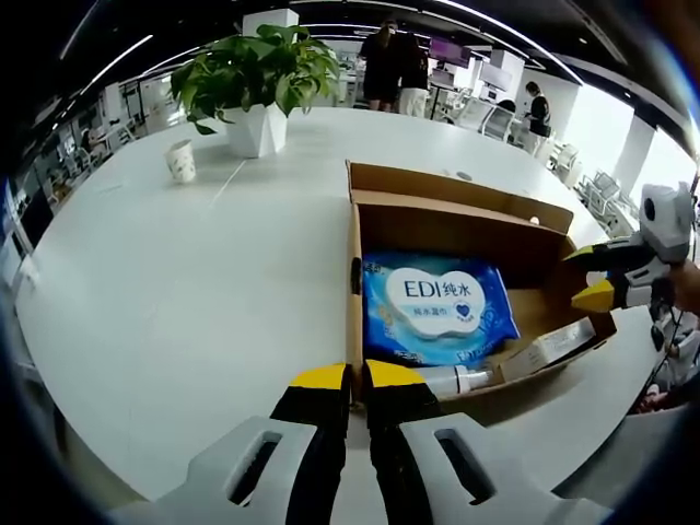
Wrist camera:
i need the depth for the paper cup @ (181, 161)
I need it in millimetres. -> Its depth is about 329 millimetres.
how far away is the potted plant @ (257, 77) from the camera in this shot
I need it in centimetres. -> Close to 28.1 centimetres.
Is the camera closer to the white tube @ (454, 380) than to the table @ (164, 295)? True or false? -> true
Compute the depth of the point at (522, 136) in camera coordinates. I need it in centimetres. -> Approximately 258.6 centimetres.
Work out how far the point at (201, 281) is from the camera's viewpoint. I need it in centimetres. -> Estimated at 22.7 centimetres.
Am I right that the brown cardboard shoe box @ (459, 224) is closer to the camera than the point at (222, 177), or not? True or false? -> true
